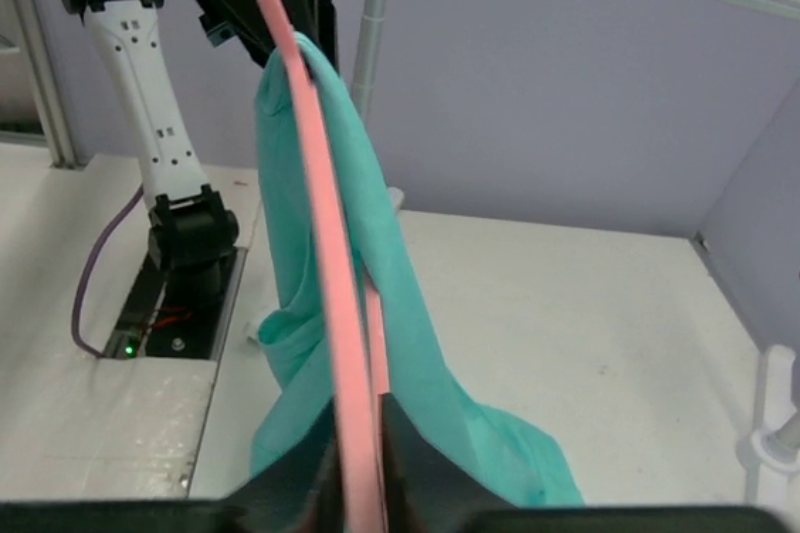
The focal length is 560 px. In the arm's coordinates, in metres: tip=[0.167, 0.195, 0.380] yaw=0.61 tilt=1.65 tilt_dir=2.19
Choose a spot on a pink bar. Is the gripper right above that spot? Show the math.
Pink bar: at (332, 255)
Spot straight below the gripper: below the image
Gap right in the image ≈ -0.011 m
Gap up in the image ≈ 0.008 m
Image right, in the arm's axes = (cos(yaw), sin(yaw)) = (cos(0.61), sin(0.61)) = (0.820, 0.573)
Image up, in the arm's axes = (-sin(yaw), cos(yaw)) = (-0.573, 0.820)
Move = gap right × image right + gap up × image up = -0.011 × (0.820, 0.573) + 0.008 × (-0.573, 0.820) = (-0.014, 0.000) m
Target = tip + move = (0.167, 0.195) + (-0.014, 0.000) = (0.153, 0.195) m
Distance to move = √((-0.014)² + 0.000²) = 0.014 m
Lined up (within 0.02 m)? 0.014 < 0.02, so yes
